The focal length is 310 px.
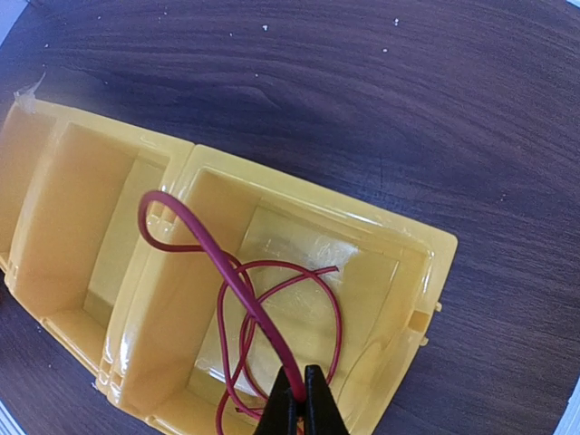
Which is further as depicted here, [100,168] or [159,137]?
[100,168]

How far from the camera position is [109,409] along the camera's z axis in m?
0.20

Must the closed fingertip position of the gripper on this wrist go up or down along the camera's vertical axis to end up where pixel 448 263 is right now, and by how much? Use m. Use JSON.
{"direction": "up", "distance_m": 0.037}

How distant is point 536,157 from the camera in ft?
0.56

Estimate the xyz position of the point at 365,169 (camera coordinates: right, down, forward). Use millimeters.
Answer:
(46, -30, 196)

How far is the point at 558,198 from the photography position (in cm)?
16.3

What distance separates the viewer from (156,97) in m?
0.25

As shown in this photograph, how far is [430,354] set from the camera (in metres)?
0.17

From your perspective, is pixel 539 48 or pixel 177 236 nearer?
pixel 177 236

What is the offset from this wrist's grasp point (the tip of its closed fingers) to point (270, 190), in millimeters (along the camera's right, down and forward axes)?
(-11, -65, 32)

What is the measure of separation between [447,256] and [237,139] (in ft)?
0.55

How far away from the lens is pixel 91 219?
0.673ft

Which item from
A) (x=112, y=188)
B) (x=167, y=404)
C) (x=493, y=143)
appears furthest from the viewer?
(x=112, y=188)

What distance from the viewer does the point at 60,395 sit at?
0.22 meters

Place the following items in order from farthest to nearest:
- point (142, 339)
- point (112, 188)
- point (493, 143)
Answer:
point (112, 188) > point (493, 143) > point (142, 339)

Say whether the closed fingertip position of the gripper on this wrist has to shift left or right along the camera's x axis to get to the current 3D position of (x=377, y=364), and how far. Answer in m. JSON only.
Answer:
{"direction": "right", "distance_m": 0.030}

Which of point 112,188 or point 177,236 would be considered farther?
point 112,188

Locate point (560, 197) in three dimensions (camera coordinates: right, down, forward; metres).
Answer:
(0.191, -0.013, 0.163)

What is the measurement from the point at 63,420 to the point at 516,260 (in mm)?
435

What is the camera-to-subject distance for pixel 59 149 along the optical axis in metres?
0.16

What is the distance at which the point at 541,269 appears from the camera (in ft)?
0.52

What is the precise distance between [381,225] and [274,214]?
0.10 m

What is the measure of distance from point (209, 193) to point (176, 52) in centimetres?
20.0

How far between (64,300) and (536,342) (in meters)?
0.35

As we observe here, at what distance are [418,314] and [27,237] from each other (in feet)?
0.77

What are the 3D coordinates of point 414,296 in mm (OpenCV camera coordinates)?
(45, 30, 106)

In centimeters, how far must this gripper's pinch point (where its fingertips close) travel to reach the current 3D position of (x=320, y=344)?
9.1
